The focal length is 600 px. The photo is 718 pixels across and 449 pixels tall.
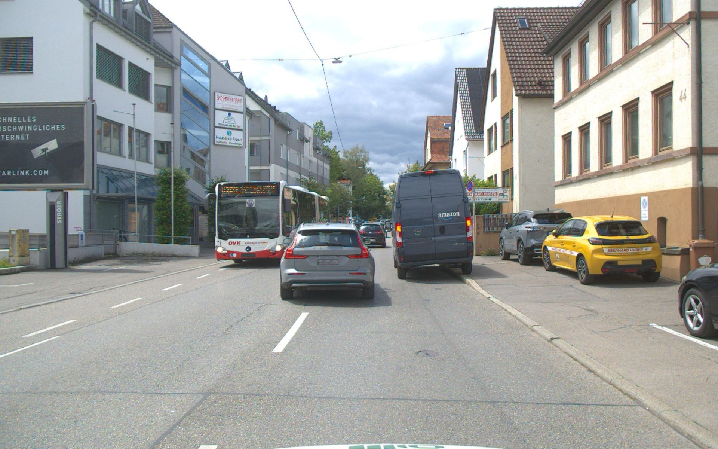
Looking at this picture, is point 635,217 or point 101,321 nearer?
point 101,321

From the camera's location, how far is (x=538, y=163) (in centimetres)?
2931

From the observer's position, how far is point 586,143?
2041 cm

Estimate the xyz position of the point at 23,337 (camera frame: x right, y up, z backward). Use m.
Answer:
(-4.78, -1.56, -8.46)

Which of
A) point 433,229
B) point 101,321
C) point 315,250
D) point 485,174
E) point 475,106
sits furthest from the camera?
point 475,106

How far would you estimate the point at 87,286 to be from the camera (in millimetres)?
15275

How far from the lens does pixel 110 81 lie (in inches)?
1226

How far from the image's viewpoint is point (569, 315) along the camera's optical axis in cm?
976

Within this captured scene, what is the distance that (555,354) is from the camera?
279 inches

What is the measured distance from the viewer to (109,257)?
2550 cm

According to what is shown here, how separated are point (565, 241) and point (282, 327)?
8.78 meters

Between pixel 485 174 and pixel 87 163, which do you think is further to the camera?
pixel 485 174

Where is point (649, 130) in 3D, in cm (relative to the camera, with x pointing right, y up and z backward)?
(735, 222, -1564)

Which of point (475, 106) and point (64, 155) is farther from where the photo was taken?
point (475, 106)

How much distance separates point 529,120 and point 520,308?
804 inches

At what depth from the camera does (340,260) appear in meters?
10.9

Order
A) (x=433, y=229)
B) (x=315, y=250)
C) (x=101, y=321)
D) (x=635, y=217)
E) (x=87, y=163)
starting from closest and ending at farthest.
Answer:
1. (x=101, y=321)
2. (x=315, y=250)
3. (x=635, y=217)
4. (x=433, y=229)
5. (x=87, y=163)

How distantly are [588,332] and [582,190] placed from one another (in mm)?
13221

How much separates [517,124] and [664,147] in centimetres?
1479

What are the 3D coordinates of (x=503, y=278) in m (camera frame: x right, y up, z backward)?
(3.39, -1.35, -14.79)

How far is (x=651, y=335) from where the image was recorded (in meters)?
8.03

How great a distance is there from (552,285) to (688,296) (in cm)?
547

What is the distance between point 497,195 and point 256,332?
23119 millimetres
